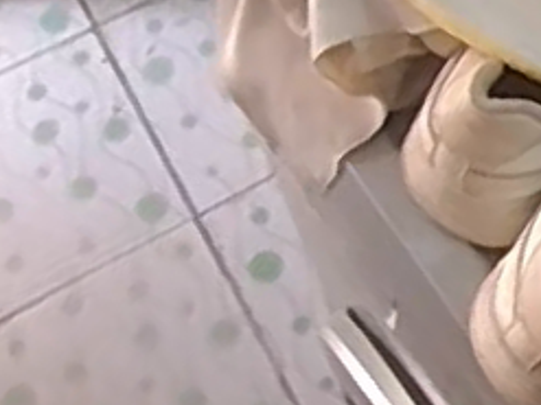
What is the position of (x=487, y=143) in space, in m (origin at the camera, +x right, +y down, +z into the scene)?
(0.088, -0.024, 0.511)

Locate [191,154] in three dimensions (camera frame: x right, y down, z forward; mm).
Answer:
(-91, -58, 1543)

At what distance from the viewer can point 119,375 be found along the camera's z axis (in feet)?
4.831

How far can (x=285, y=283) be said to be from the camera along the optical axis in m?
1.451

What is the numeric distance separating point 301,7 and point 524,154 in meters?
0.143

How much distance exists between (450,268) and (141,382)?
93.3 cm

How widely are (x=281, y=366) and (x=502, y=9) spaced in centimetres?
94.4

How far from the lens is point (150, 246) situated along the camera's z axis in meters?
1.485

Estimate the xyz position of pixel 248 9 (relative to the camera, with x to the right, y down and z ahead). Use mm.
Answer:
(-10, -94, 626)

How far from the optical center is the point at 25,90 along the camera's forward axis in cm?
157.8

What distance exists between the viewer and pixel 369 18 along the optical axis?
0.561m

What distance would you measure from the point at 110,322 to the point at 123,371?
56 mm

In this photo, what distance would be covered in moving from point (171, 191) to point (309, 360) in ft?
0.873

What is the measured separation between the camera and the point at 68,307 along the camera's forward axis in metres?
1.479

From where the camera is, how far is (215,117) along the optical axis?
5.096ft

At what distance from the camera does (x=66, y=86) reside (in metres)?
1.574

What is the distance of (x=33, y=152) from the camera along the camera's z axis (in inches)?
60.84

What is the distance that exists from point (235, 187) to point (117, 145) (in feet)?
0.476
